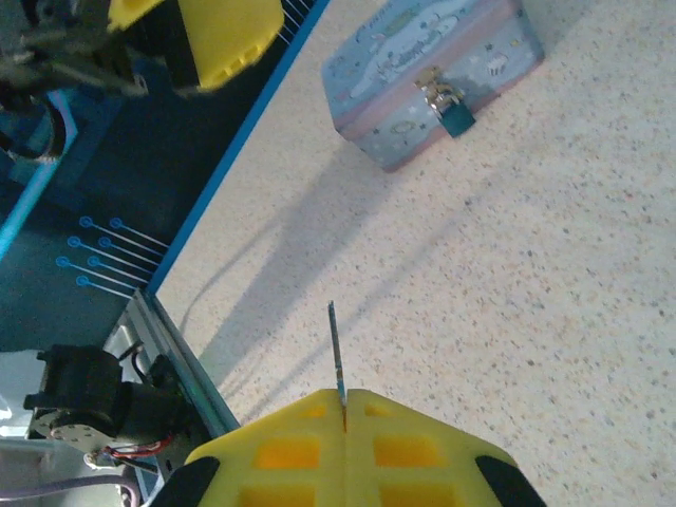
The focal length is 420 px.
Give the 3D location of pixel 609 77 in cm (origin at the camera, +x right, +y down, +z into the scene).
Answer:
(19.5, -13.0, 29.5)

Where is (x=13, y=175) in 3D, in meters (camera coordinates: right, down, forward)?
(-0.465, -0.117, 0.583)

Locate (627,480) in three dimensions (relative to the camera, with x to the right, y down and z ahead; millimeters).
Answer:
(142, 110, 202)

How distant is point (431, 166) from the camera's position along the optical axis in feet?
1.239

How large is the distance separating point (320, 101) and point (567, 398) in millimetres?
473

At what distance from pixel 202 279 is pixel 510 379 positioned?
450 mm

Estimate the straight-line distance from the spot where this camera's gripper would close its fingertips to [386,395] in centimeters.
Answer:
23.3

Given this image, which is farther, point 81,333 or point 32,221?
point 81,333

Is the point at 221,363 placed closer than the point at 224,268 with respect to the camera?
Yes

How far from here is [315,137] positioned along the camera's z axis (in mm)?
537

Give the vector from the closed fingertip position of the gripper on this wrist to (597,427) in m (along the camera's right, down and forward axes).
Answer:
(0.136, 0.056, 0.126)

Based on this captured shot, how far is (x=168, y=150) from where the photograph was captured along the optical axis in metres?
0.696

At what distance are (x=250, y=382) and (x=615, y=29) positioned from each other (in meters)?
0.439

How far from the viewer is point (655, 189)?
24.7 centimetres

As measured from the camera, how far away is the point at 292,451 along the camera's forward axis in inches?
2.87

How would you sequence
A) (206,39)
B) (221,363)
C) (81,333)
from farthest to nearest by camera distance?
(81,333) > (221,363) > (206,39)

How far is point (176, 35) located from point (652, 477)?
13.25 inches

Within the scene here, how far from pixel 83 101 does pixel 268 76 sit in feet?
1.016

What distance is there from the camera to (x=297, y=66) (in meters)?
0.671

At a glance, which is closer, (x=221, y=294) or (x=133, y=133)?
(x=221, y=294)

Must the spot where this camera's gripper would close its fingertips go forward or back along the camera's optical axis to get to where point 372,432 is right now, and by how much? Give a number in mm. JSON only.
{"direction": "back", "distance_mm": 22}

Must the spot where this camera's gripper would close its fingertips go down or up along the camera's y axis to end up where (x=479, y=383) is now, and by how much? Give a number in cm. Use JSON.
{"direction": "down", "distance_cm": 4.8}

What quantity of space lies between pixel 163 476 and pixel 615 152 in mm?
510

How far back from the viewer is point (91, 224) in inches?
25.99

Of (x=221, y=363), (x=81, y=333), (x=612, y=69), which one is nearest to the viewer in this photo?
(x=612, y=69)

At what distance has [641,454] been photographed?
0.664 ft

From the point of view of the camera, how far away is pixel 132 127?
2.145 ft
